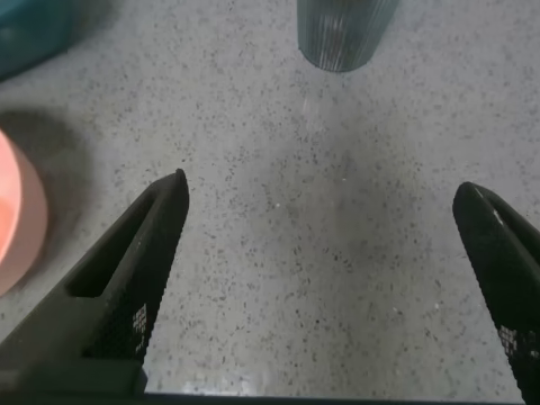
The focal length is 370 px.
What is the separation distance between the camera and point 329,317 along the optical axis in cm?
26.5

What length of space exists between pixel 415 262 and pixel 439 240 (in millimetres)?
27

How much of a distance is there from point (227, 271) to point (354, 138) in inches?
5.82

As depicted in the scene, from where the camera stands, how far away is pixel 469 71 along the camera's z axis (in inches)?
12.32

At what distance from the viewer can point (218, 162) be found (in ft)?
0.977

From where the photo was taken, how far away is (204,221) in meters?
0.286

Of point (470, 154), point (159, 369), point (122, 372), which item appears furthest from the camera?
point (470, 154)

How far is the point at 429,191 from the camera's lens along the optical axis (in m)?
0.286

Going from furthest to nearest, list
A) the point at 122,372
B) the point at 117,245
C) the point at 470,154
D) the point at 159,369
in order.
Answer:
1. the point at 470,154
2. the point at 159,369
3. the point at 117,245
4. the point at 122,372

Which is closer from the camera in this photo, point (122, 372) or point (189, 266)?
point (122, 372)

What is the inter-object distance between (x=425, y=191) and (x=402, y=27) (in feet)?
0.511

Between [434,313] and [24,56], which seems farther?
[24,56]

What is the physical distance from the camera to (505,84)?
30.9 centimetres

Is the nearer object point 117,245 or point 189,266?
point 117,245

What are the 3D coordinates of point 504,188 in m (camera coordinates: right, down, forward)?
(0.191, -0.011, 0.285)

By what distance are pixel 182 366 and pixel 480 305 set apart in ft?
0.732

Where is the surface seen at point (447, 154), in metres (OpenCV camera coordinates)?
(0.147, -0.040, 0.294)

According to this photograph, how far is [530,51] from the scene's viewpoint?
0.317 metres

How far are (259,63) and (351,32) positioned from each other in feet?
0.290

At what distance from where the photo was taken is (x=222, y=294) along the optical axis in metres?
0.272

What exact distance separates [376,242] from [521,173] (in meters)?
0.137

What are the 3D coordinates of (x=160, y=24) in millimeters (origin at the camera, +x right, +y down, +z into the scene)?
(-98, -160, 333)

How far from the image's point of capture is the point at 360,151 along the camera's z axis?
0.974 feet
